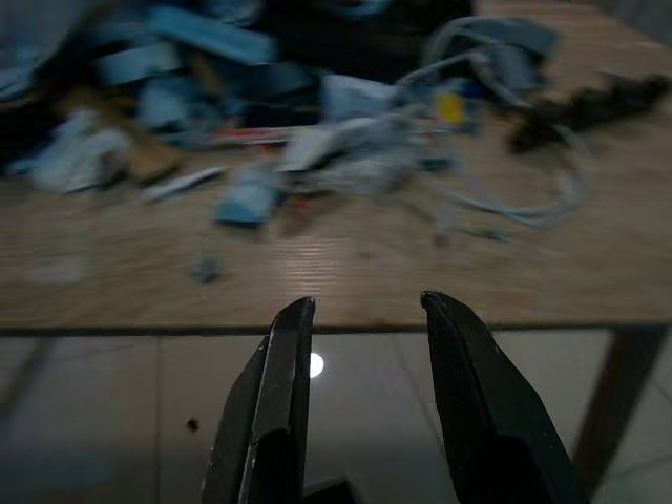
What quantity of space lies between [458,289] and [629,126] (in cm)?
28.4

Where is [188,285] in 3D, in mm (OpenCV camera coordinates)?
(-84, 21, 247)

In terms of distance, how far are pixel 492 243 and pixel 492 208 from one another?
1.45 inches

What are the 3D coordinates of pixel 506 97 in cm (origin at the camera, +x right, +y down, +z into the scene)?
(16.7, -14.7, 41.1)

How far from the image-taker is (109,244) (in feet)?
0.885

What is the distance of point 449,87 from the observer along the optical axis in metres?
0.413

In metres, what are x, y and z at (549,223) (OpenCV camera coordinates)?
(0.150, -0.018, 0.296)

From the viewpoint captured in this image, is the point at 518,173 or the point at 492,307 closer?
the point at 492,307

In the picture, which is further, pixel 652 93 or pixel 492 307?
pixel 652 93

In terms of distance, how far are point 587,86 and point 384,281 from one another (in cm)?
36.4

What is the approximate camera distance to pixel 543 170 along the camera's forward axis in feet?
1.119

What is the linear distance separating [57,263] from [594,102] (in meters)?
0.439

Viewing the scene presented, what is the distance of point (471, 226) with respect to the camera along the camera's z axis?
0.291 meters

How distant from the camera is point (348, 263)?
26.5 centimetres

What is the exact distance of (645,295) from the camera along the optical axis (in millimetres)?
252

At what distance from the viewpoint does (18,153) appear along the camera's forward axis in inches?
12.55

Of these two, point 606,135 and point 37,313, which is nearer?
point 37,313

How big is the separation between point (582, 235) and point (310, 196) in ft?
0.619

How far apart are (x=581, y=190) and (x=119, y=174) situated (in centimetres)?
35.0

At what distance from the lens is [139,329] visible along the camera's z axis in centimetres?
22.6

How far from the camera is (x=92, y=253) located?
0.864 feet
